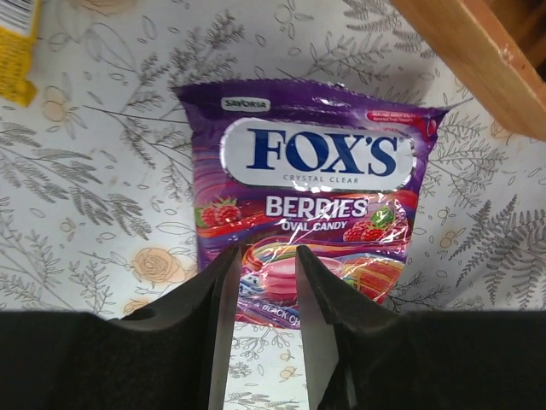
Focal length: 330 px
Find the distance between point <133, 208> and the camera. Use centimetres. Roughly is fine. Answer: Roughly 19 cm
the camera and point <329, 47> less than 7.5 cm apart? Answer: Nope
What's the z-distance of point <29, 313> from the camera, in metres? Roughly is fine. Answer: Roughly 0.03 m
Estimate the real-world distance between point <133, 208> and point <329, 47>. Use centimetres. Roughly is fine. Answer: Roughly 14 cm
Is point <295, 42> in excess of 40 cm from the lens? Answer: Nope
